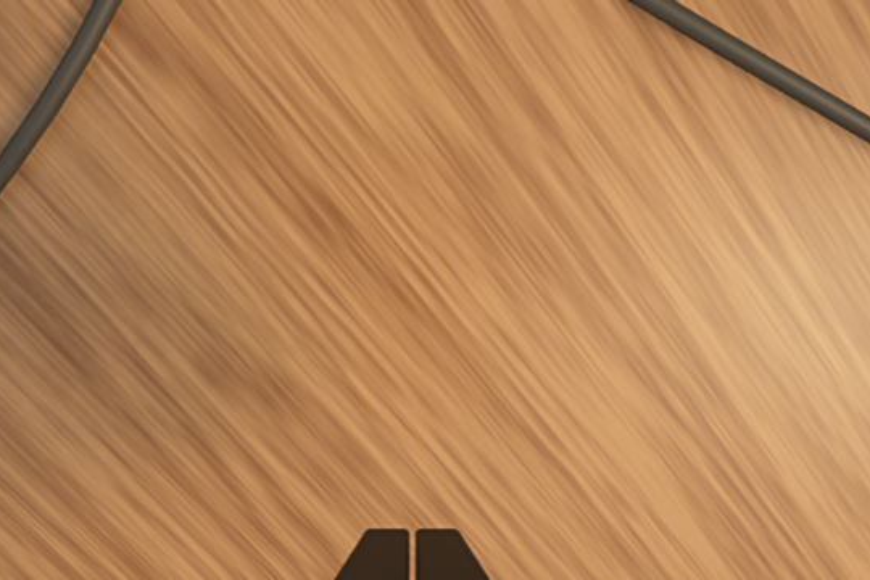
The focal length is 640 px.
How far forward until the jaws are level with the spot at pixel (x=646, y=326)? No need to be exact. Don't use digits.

Forty-nine millimetres.

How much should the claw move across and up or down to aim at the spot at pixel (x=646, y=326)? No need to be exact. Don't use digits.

Right by fifty-two millimetres and up by twenty-four millimetres.

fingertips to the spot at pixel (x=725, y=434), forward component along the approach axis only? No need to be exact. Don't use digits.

Fifty millimetres.

